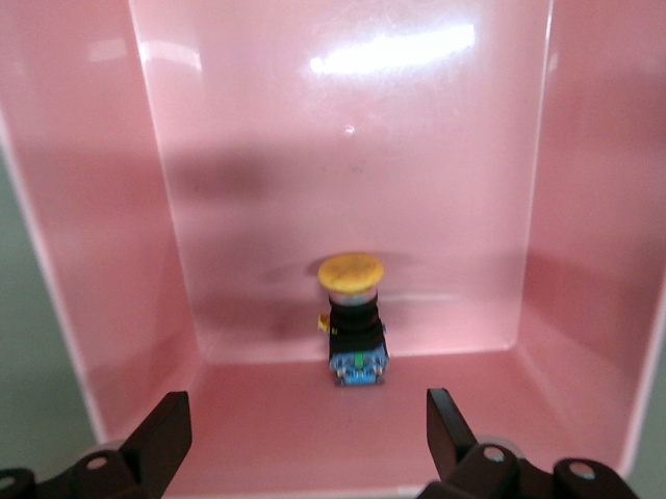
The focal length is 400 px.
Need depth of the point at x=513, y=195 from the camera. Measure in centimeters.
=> 23.8
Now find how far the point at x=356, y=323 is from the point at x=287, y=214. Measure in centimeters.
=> 7.9
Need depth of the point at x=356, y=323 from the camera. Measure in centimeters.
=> 24.9
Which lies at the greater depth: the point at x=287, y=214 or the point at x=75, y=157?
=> point at x=287, y=214
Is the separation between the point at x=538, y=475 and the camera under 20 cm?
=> Yes.
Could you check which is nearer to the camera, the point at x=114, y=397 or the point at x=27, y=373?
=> point at x=114, y=397
